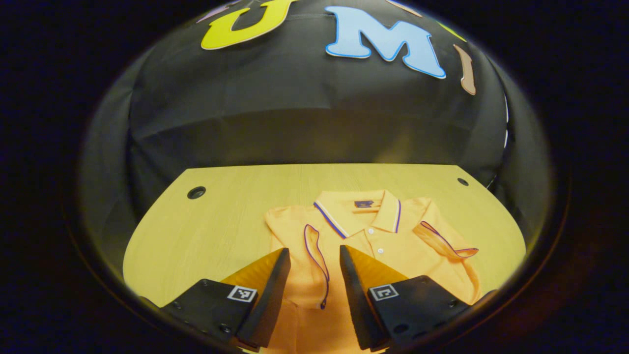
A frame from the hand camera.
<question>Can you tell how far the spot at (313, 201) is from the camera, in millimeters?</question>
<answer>The depth is 326 millimeters.</answer>
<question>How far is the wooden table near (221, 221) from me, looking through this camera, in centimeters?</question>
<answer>25.9 centimeters or so.</answer>
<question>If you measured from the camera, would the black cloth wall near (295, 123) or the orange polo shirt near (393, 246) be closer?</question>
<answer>That would be the orange polo shirt.</answer>
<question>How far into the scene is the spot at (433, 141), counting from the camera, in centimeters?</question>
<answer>It's roughly 44.3 centimeters from the lens.</answer>
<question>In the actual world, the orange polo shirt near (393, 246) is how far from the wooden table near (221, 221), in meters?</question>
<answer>Straight line: 0.318 meters.</answer>
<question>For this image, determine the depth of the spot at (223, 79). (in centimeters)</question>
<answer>Maybe 30.5 centimeters.</answer>
